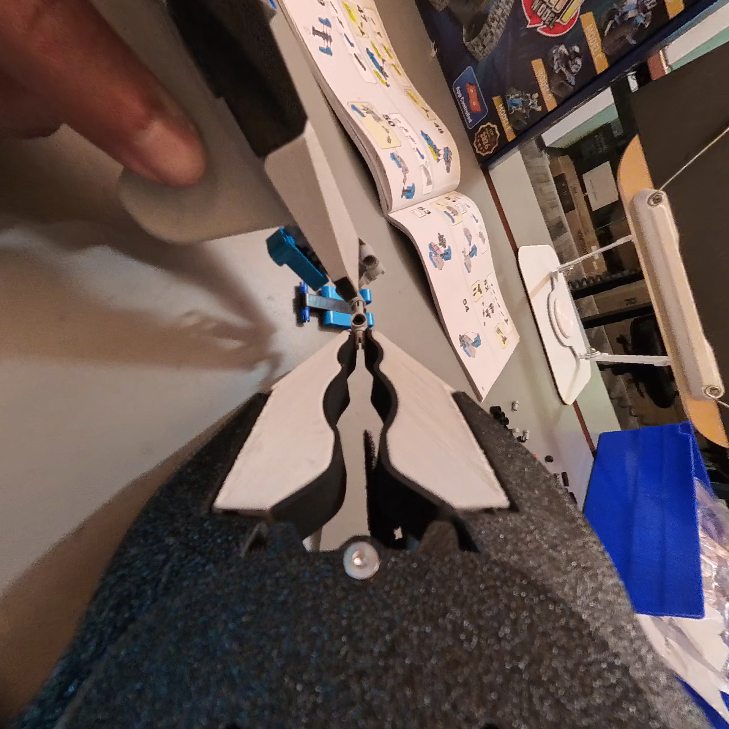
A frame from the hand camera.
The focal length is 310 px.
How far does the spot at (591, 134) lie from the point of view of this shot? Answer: 328.1 cm
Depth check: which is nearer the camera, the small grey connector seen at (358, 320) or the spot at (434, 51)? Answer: The small grey connector seen at (358, 320)
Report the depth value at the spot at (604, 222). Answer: 343.4 cm
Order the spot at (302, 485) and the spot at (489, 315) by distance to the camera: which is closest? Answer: The spot at (302, 485)
